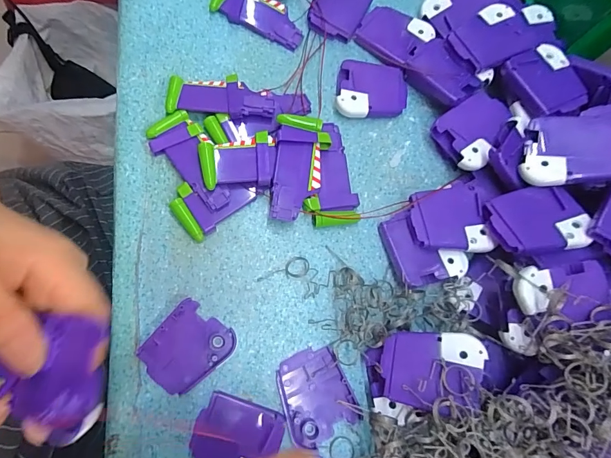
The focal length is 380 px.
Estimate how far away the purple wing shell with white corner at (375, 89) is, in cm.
33.0
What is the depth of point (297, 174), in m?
0.298
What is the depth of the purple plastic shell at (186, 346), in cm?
27.8
